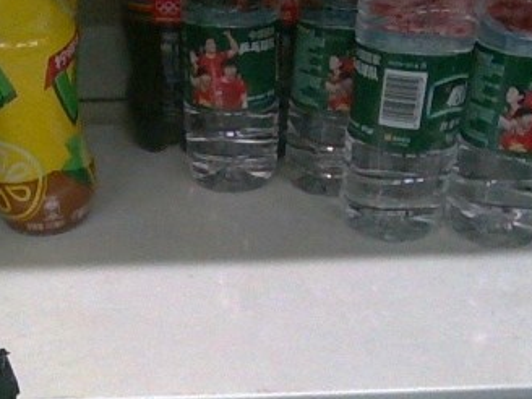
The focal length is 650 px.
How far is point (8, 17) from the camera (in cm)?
32.3
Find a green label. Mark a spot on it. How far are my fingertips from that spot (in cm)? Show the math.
Where the fingertips would meet: pixel (277, 387), depth ≈ 10.0 cm
Green label: pixel (409, 98), depth ≈ 34.2 cm
Ahead = object depth - fingertip depth = 34.2 - 10.0 = 24.2 cm
Right of the fingertips ≈ 9.1 cm
Down from the fingertips ≈ -9.7 cm
Straight-line distance = √(ahead² + right² + down²) = √(24.2² + 9.1² + (-9.7)²) = 27.6 cm
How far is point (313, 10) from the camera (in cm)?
39.0
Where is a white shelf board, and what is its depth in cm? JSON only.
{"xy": [197, 333], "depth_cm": 32.2}
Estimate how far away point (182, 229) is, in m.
0.408
